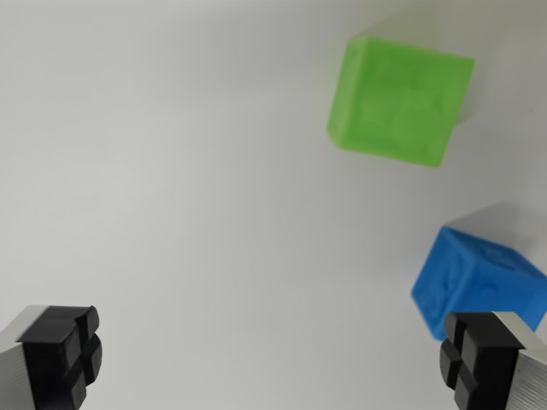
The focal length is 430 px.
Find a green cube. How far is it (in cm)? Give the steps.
Position in the image: (402, 91)
Opposite edges: (337, 88), (457, 114)
Size in pixels = sqrt((457 - 337)^2 + (114 - 88)^2) = 123 px
Actual size: about 6.5 cm
Depth = focal length * actual size / size in pixels = 430 * 6.5 / 123 = 22.7 cm
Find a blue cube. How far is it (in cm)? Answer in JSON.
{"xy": [472, 273], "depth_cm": 24.1}
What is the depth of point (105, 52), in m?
0.257
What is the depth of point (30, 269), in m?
0.298
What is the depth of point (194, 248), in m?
0.294
